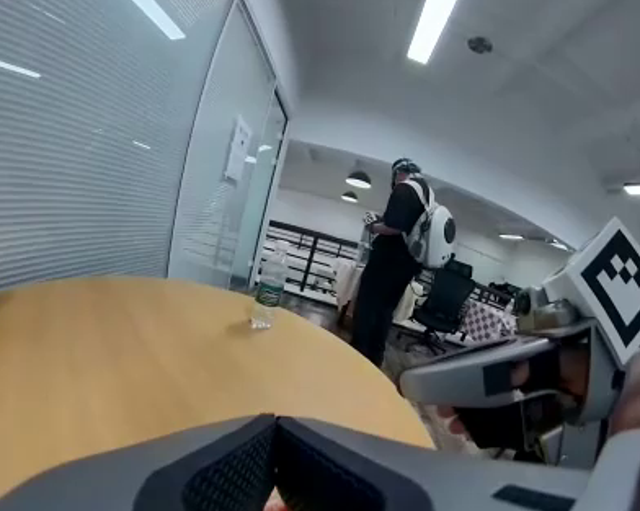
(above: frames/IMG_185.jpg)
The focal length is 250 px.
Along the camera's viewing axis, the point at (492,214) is 4.3m out.
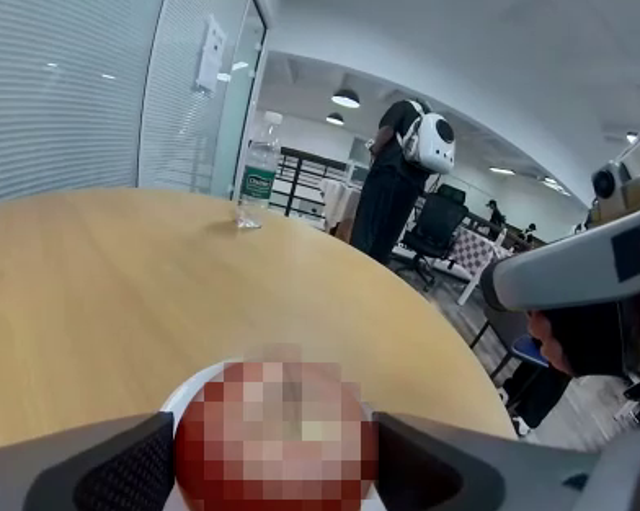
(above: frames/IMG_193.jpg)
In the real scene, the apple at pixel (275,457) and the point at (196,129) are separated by 2.0m, point to point.
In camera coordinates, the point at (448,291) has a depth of 3.0m.
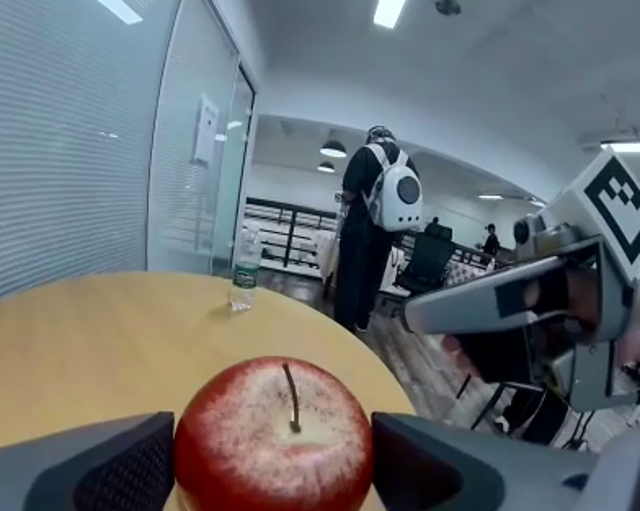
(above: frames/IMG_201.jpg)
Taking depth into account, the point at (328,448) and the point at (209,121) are 2.2m apart.
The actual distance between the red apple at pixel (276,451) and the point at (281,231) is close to 3.8m.
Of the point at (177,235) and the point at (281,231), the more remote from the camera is the point at (281,231).
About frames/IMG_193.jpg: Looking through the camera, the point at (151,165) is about 1.1m away.
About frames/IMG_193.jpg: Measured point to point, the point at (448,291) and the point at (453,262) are 0.4m apart.
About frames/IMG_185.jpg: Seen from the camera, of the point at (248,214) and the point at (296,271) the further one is the point at (296,271).
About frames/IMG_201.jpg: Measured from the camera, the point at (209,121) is 1.7m away.
